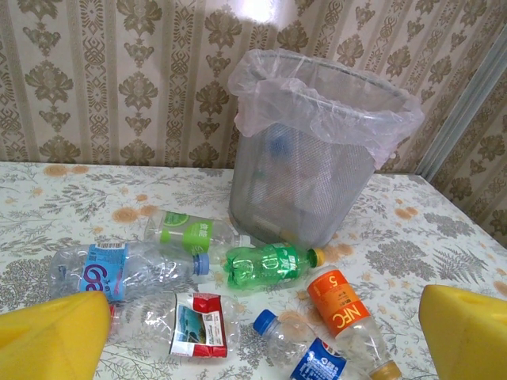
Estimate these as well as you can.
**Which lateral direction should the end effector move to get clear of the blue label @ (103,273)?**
right

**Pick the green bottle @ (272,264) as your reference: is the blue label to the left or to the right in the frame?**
left

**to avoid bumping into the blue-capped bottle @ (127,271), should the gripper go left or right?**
right

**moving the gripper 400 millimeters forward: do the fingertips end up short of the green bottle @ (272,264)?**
No

